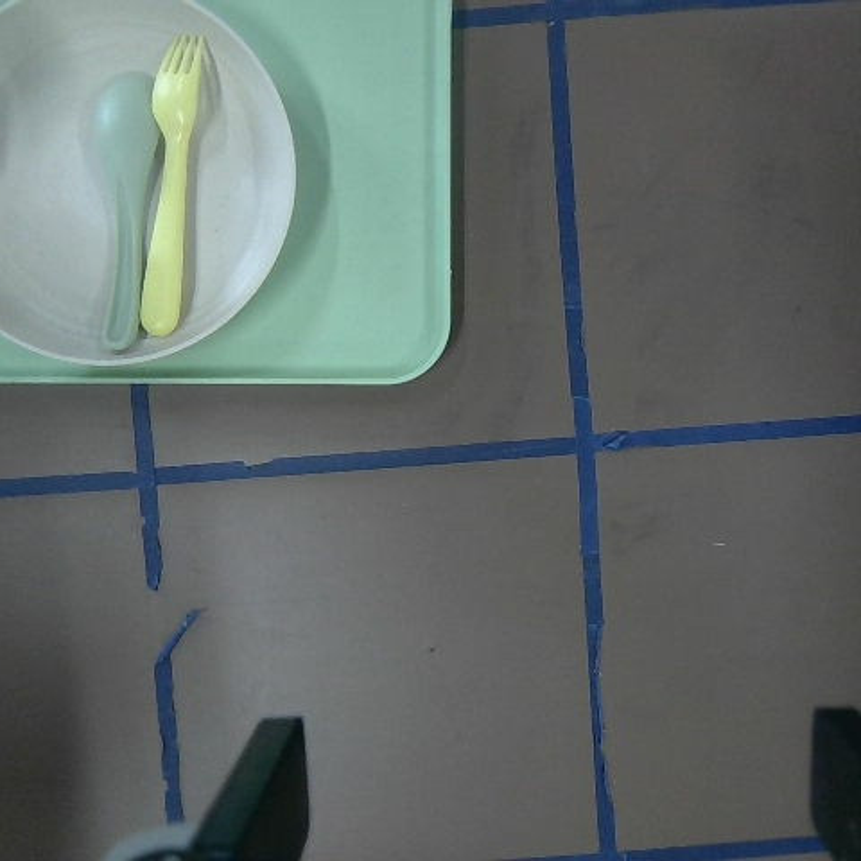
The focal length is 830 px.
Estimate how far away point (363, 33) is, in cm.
45.6
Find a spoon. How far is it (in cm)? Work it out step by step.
Position in the image: (126, 135)
Endpoints: (126, 74), (126, 348)
Span in the image = 348 - 74 = 274 px
True span ≈ 14.9 cm
Depth = focal length · true span / span in the image = 830 · 14.9 / 274 = 45.1 cm
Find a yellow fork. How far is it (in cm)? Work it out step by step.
Position in the image: (178, 76)
Endpoints: (153, 333), (181, 37)
Span in the image = √((181 - 153)² + (333 - 37)²) = 297 px
True span ≈ 15.9 cm
Depth = focal length · true span / span in the image = 830 · 15.9 / 297 = 44.4 cm
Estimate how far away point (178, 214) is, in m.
0.445
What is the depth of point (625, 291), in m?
0.467
